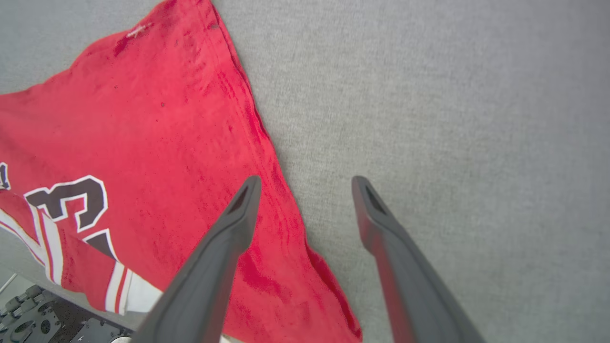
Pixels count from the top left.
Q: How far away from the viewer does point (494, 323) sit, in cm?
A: It's about 14.5 centimeters away.
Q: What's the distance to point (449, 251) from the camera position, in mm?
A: Its depth is about 157 millimeters.
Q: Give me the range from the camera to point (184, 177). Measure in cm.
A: About 18.7 centimeters from the camera.
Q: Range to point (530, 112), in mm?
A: 168 millimeters or so.
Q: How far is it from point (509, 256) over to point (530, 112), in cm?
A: My estimate is 10.8 centimeters.
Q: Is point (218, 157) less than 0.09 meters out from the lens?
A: no
